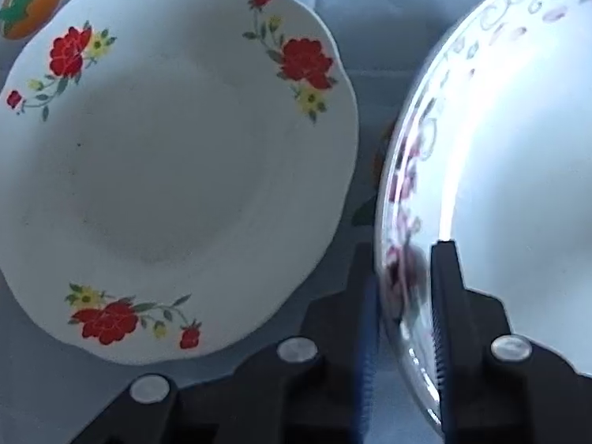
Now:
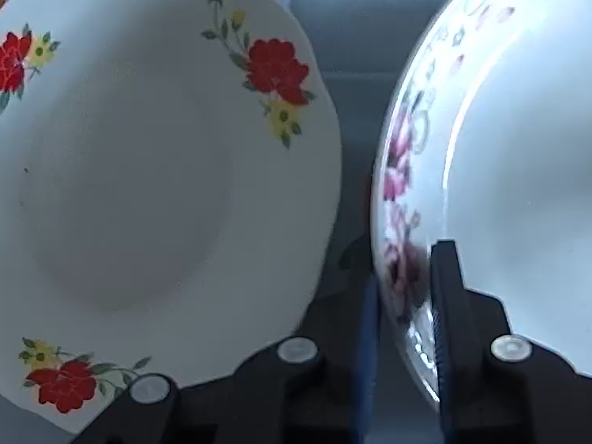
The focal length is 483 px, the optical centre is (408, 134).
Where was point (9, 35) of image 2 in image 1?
[71, 29]
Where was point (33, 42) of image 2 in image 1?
[92, 37]
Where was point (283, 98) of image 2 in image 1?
[311, 84]
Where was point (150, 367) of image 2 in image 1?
[188, 303]
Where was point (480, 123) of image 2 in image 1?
moved
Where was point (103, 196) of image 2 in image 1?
[151, 166]
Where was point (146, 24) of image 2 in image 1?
[194, 25]
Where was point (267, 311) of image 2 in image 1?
[294, 249]
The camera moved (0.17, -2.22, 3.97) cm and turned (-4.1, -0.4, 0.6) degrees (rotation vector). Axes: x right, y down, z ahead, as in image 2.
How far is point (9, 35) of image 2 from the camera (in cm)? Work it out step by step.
Match in image 1: (71, 29)
Lens distortion: too large to triangulate
Estimated depth ≈ 14.6 cm
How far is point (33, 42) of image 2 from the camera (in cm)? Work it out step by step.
Match in image 1: (92, 37)
Lens distortion: too large to triangulate
Estimated depth ≈ 15.2 cm
